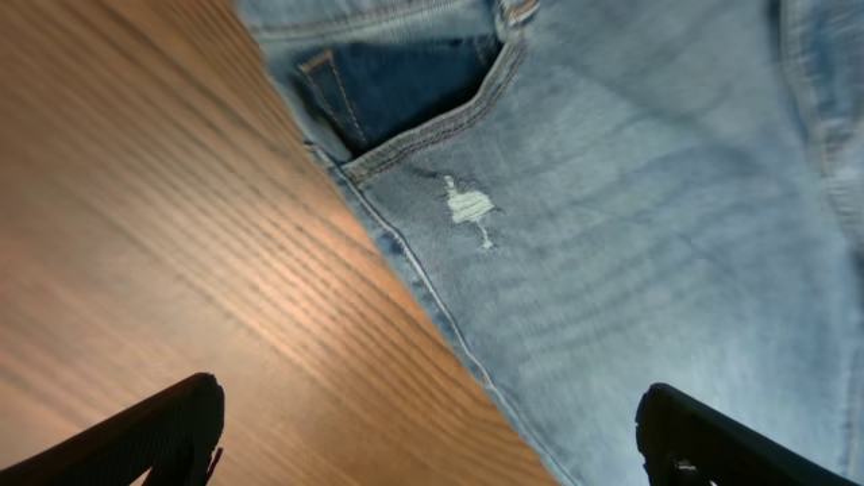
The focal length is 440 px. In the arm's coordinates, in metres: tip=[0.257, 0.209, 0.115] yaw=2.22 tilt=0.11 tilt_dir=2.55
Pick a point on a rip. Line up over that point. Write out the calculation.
Rip: pixel (469, 203)
Where the gripper would land: (405, 218)
Gap right in the picture ≈ 0.028 m
Gap up in the picture ≈ 0.007 m
Picture right, in the arm's axes = (cos(yaw), sin(yaw)) = (cos(2.22), sin(2.22)) = (-0.605, 0.797)
Picture up, in the arm's axes = (-sin(yaw), cos(yaw)) = (-0.797, -0.605)
Move = gap right · picture right + gap up · picture up = 0.028 · (-0.605, 0.797) + 0.007 · (-0.797, -0.605) = (-0.023, 0.018) m
Target = tip + move = (0.257, 0.209) + (-0.023, 0.018) = (0.234, 0.227) m
Length of the move = √((-0.023)² + 0.018²) = 0.029 m
Already lined up (within 0.02 m)? 0.029 ≥ 0.02, so no
